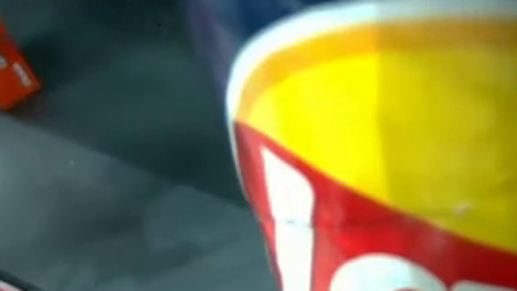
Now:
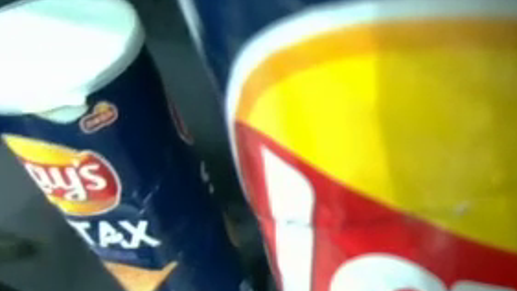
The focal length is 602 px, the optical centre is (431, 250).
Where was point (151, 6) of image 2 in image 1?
[161, 10]
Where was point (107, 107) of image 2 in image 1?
moved
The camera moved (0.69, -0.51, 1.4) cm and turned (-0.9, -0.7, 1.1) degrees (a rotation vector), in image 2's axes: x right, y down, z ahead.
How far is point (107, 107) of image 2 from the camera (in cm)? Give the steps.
Match in image 1: it moved, so can't triangulate
Depth by eye ≈ 20.2 cm
